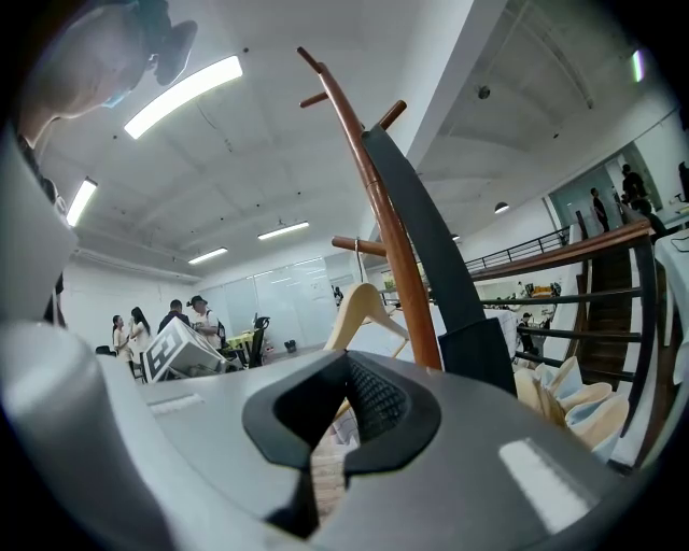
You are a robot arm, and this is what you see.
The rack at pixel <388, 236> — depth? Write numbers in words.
Nineteen centimetres.

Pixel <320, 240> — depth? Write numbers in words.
Four hundred seventy-seven centimetres.

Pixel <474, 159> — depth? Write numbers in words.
Three hundred two centimetres.

